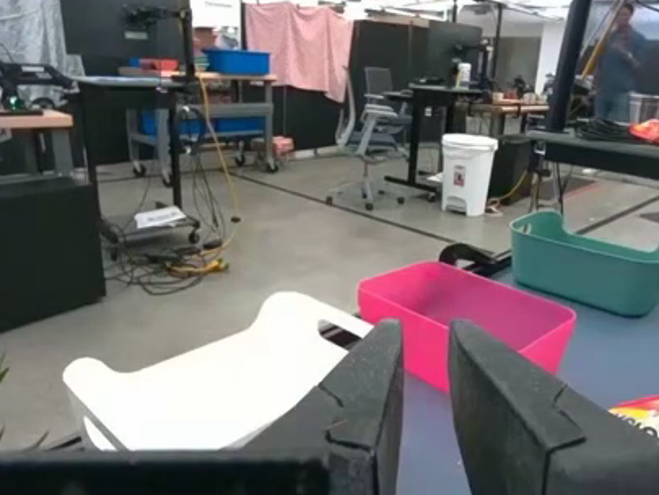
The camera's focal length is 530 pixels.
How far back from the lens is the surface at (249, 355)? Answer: 43.8 cm
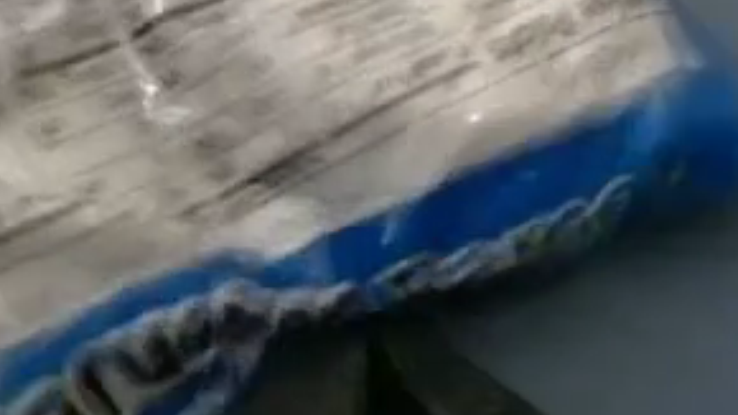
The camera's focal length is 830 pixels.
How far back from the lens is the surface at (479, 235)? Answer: 9.3 cm
